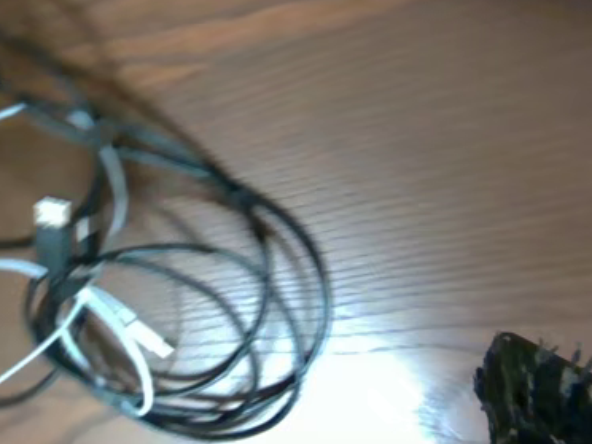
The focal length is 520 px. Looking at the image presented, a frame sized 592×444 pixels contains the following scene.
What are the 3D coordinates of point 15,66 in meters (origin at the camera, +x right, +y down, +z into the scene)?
(-0.162, -0.091, 0.275)

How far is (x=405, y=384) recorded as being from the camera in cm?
28.8

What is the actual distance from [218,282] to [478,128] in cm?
15.3

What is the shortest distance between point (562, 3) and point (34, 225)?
297 mm

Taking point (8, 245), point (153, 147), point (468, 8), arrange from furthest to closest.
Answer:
point (8, 245) > point (153, 147) > point (468, 8)

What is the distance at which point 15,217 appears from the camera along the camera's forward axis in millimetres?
293

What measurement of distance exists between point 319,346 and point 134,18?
203 millimetres

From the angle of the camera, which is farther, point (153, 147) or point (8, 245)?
point (8, 245)

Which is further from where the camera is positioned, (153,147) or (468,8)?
(153,147)

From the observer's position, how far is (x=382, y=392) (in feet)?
0.954

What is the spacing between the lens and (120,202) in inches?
11.23

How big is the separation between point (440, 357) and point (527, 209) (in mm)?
86

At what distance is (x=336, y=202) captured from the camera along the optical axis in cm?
27.4

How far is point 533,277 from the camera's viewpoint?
0.272 meters

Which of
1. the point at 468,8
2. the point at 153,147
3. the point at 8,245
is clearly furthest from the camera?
the point at 8,245

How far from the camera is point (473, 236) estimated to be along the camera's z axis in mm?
271

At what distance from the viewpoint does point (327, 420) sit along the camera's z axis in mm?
297

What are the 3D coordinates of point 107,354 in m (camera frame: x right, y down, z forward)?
(-0.115, 0.081, 0.304)

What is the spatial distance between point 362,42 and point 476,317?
149mm

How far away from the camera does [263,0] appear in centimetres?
25.8

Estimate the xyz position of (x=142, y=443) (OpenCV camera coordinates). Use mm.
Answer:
(-95, 138, 313)

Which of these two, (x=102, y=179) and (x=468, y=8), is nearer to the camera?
(x=468, y=8)

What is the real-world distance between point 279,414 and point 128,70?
0.211 m
